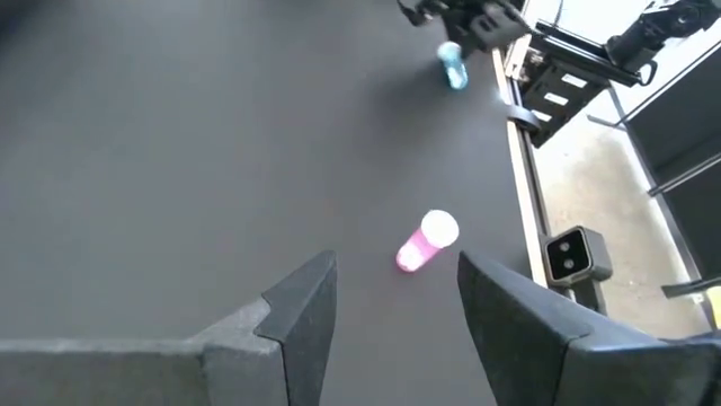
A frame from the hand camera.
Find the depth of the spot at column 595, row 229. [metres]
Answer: approx. 1.753 m
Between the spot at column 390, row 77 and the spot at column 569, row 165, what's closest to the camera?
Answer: the spot at column 390, row 77
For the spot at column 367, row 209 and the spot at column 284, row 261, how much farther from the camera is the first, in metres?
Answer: approx. 0.051 m
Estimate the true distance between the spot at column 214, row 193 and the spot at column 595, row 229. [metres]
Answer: approx. 1.924 m
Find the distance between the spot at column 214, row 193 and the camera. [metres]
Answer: approx. 0.287 m
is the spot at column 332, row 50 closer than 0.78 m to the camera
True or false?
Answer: true
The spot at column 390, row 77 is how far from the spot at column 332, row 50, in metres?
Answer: approx. 0.076 m
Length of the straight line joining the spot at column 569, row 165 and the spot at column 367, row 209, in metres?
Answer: approx. 2.000 m
